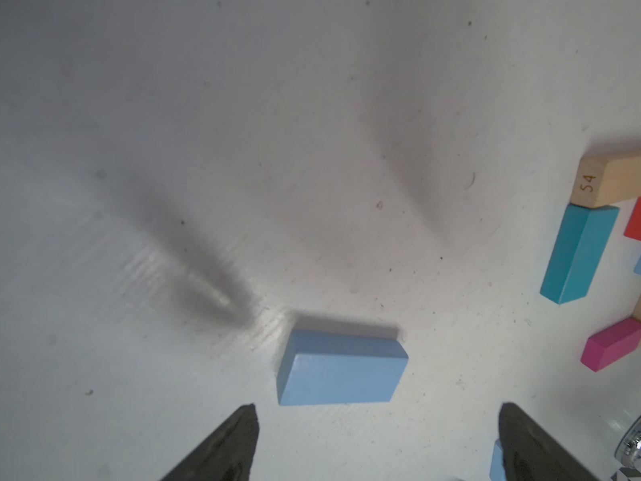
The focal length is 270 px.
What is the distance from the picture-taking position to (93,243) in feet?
0.316

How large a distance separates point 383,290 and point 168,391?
10.5 centimetres

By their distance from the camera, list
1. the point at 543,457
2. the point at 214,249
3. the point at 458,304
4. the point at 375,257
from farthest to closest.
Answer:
the point at 458,304, the point at 375,257, the point at 214,249, the point at 543,457

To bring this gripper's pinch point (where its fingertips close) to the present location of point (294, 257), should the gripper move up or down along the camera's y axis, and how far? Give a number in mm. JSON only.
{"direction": "up", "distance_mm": 47}

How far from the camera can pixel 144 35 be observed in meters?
0.083

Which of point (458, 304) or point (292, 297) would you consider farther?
point (458, 304)

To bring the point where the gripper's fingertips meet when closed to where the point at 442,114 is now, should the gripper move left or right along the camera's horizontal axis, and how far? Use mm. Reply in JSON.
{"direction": "right", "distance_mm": 39}

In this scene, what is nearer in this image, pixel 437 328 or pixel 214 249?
pixel 214 249

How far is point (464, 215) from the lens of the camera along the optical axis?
0.436 feet

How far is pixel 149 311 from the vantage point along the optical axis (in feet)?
0.358

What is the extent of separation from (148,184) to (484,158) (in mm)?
139

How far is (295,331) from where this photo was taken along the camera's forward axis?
0.428 feet

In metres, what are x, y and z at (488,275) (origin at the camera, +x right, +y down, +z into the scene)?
(0.105, 0.021, 0.154)

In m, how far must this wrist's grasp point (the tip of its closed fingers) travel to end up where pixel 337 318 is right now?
0.046

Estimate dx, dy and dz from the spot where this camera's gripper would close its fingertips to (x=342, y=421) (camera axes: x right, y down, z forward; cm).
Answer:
(0.1, 5.2, 7.2)

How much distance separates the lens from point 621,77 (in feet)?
0.425

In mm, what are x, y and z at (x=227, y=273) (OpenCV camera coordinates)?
(-36, 13, 112)

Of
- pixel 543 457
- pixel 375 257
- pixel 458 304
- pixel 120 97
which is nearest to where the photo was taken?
pixel 543 457

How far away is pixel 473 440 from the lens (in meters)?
0.225

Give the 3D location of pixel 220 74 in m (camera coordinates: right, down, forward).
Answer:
(-0.030, -0.047, 0.090)

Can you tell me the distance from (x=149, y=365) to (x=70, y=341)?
0.026 meters

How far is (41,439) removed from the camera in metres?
0.114

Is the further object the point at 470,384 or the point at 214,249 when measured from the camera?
the point at 470,384

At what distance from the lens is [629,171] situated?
0.135 metres

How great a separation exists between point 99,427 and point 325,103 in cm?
14.9

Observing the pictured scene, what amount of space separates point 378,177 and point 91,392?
0.137 metres

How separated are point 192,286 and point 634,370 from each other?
0.523 meters
